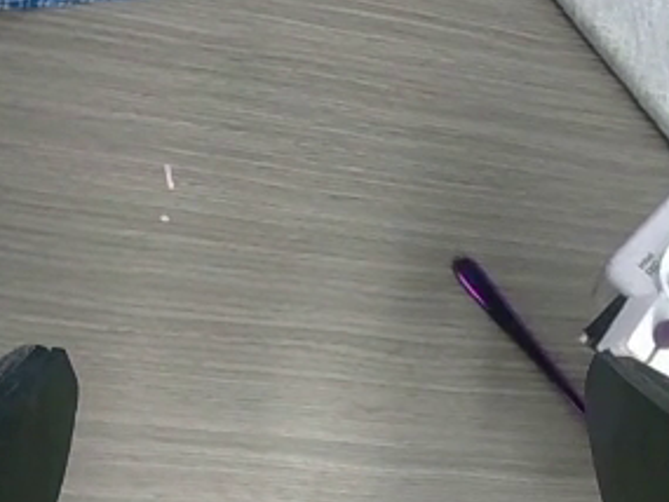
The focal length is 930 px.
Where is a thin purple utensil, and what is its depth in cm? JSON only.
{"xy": [470, 275], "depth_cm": 40.7}
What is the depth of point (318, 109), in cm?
40.1
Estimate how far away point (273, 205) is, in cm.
39.3
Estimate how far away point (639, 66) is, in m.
0.431
